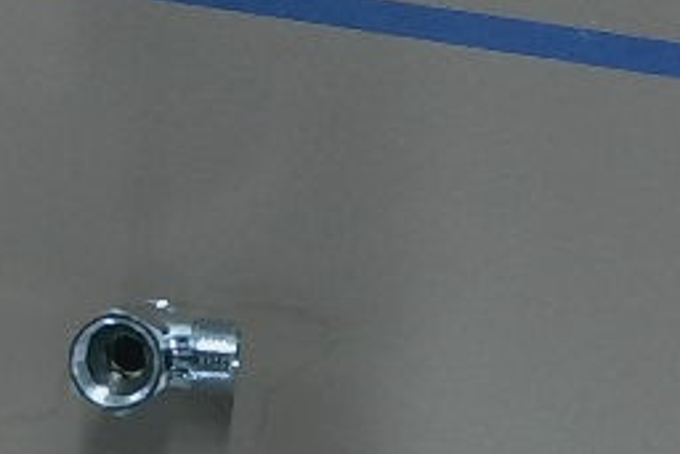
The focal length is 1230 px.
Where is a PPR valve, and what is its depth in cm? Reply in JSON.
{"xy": [142, 349], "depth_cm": 32.5}
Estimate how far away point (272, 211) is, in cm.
36.3
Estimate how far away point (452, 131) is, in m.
0.358
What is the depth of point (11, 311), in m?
0.370
